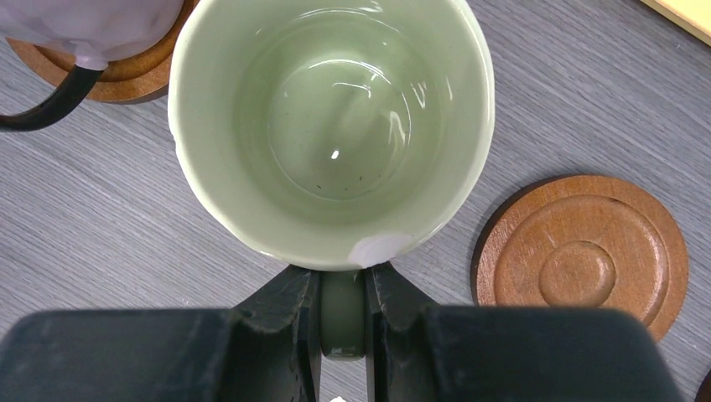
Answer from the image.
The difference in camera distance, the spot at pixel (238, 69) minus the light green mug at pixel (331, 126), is -2.6 centimeters.
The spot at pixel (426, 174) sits 11.4 centimeters from the camera.
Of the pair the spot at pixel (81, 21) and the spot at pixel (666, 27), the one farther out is the spot at pixel (666, 27).
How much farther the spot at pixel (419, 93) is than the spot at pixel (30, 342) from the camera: 9.0 centimeters.
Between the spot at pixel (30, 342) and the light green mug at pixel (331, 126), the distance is 11.5 centimeters.
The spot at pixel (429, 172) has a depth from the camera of 11.2 centimeters.
